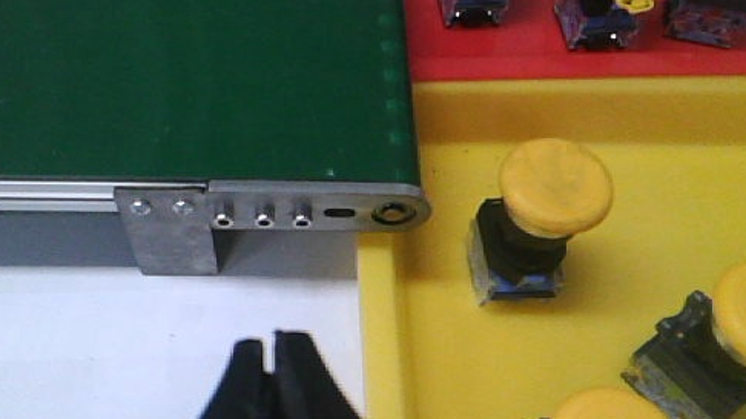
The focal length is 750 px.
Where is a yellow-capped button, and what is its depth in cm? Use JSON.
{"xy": [737, 298], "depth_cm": 23.9}
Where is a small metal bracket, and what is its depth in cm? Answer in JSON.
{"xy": [168, 221], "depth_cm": 28.7}
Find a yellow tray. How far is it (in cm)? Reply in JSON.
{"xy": [461, 372], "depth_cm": 30.3}
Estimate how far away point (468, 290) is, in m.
0.321
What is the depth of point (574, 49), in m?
0.388
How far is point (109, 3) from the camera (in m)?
0.316
